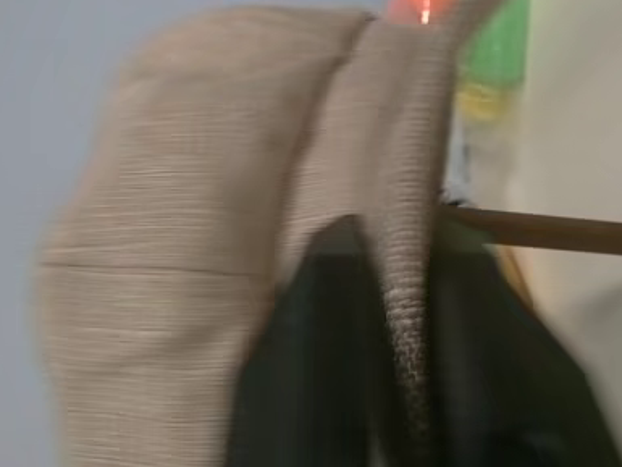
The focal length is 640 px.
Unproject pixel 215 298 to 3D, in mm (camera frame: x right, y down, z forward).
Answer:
(-18, 12, 123)

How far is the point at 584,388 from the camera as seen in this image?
0.063 m

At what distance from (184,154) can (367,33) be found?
61 millimetres

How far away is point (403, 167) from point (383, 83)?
0.206ft

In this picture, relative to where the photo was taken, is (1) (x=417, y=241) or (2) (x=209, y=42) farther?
(2) (x=209, y=42)

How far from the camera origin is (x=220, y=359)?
12.0 centimetres

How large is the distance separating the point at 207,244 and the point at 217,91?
4.1cm

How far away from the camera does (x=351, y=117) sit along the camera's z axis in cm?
13.9

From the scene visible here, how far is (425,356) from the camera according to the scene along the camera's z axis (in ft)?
0.237

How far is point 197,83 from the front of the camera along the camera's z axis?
151 millimetres

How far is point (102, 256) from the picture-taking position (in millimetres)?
130

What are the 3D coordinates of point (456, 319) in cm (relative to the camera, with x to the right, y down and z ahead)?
(1.5, 0.9, 6.7)

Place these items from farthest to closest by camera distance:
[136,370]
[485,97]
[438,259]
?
[485,97], [136,370], [438,259]

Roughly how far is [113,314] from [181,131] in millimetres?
42

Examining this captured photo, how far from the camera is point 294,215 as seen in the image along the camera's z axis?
13.3cm

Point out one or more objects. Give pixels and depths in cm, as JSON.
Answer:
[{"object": "cap", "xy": [247, 278], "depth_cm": 12.5}]

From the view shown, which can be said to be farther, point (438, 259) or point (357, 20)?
point (357, 20)

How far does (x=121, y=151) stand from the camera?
0.144m
